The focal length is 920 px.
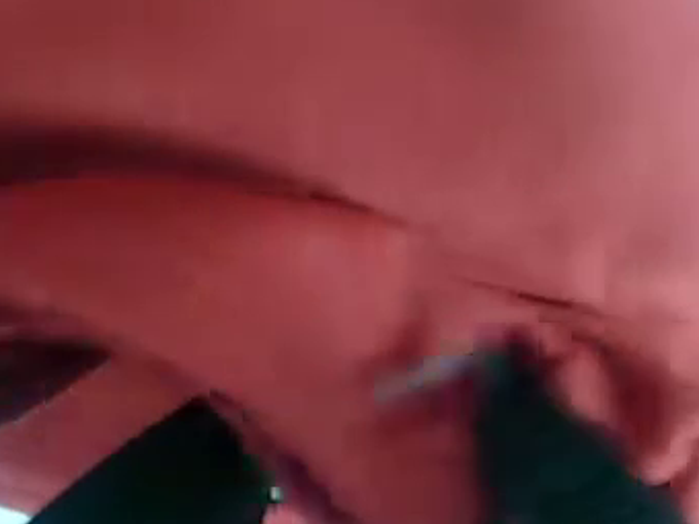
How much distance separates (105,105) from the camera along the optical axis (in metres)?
0.122

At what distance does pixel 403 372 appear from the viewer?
0.127m

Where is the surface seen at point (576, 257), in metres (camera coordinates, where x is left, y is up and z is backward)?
(-0.032, 0.001, -0.128)

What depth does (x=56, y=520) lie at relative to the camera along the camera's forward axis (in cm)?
9.9

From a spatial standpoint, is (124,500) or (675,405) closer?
(124,500)

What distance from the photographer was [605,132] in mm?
122

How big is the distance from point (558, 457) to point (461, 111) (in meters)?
0.046

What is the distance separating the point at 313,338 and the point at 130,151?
0.035 m

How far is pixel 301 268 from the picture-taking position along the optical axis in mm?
122

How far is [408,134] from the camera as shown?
123 mm

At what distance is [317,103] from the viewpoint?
0.123 m

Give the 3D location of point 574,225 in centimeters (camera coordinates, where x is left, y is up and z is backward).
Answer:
(-3.1, 0.5, -12.7)

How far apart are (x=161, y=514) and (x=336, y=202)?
0.047 metres

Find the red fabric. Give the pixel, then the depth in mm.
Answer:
(196, 11), 120 mm

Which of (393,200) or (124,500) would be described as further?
(393,200)

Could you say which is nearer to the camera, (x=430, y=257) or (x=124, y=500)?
(x=124, y=500)

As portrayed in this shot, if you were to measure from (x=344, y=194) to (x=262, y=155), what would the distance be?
1.2 centimetres

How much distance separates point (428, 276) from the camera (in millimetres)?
128
